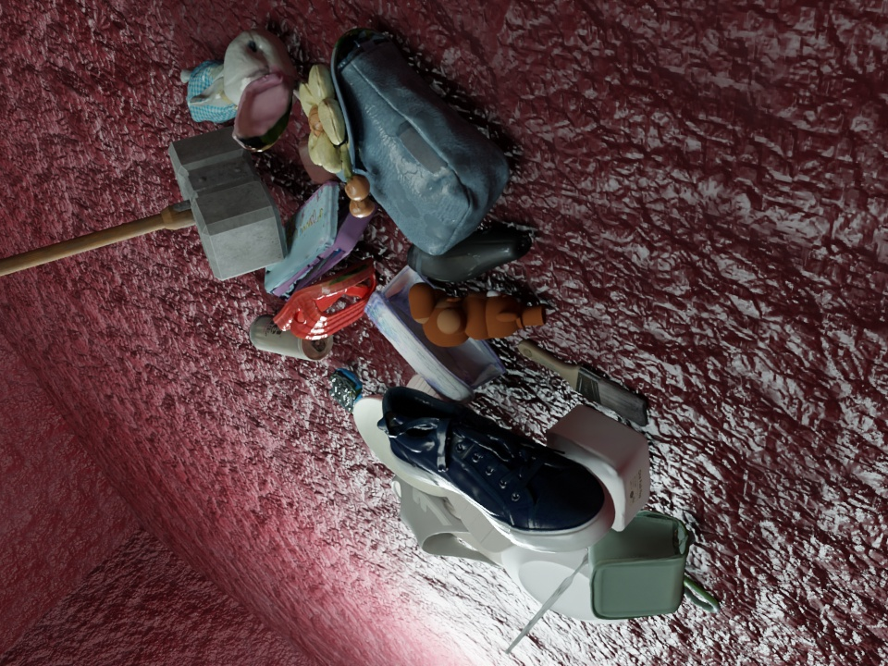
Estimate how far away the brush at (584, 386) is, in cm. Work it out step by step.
Edges: (516, 345), (648, 415)
Real span across the view ≈ 14.9 cm
Apparent span = √((648 − 516)² + (415 − 345)²) = 149 px
Focal length ≈ 850 px
Depth = focal length × real span / apparent span = 850 × 14.9 / 149 = 85.0 cm
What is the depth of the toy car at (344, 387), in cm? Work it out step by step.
Edges: (346, 368), (346, 410)
Real span across the view ≈ 6.0 cm
Apparent span = 410 − 368 = 42 px
Depth = focal length × real span / apparent span = 850 × 6.0 / 42 = 121.4 cm
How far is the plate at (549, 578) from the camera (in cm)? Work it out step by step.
Edges: (503, 559), (615, 620)
Real span across the view ≈ 16.8 cm
Apparent span = √((615 − 503)² + (620 − 559)²) = 128 px
Depth = focal length × real span / apparent span = 850 × 16.8 / 128 = 111.6 cm
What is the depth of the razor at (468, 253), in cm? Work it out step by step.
Edges: (412, 269), (531, 239)
Real span across the view ≈ 11.5 cm
Apparent span = √((531 − 412)² + (269 − 239)²) = 123 px
Depth = focal length × real span / apparent span = 850 × 11.5 / 123 = 79.5 cm
